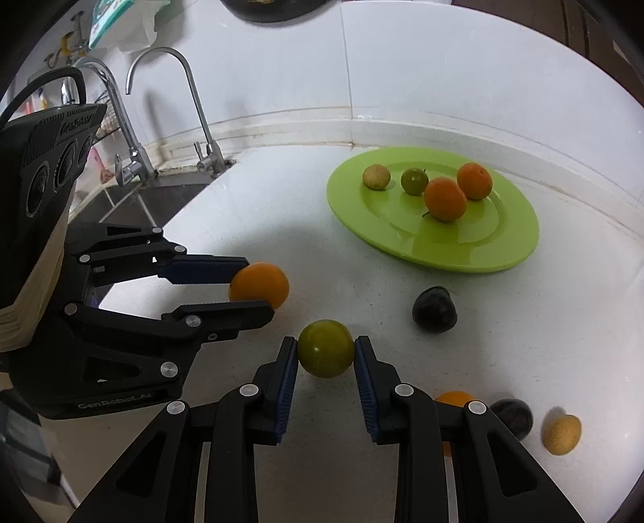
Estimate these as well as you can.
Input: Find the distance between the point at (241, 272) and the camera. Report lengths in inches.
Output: Its depth is about 5.6 inches.
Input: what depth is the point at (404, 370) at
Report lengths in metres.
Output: Depth: 0.130 metres.
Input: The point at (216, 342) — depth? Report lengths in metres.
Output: Estimated at 0.154 metres.
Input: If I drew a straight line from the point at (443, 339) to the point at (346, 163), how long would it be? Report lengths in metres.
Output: approx 0.213 metres
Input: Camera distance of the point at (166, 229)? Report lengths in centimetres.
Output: About 26.3 centimetres from the camera.
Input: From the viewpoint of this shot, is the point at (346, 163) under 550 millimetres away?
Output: Yep
